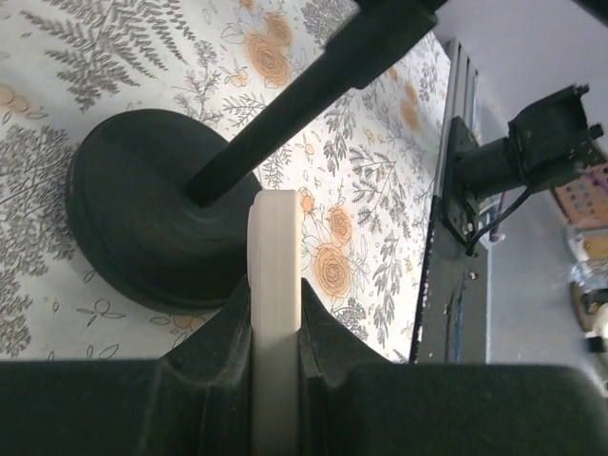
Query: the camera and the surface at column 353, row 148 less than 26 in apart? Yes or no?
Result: yes
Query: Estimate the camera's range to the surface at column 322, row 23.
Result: 15.8 in
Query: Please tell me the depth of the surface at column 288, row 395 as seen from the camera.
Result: 3.6 in
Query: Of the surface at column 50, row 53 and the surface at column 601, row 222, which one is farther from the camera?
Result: the surface at column 601, row 222
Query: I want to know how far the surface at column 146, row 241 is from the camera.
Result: 7.2 in
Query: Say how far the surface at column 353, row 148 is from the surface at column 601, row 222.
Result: 30.8 in
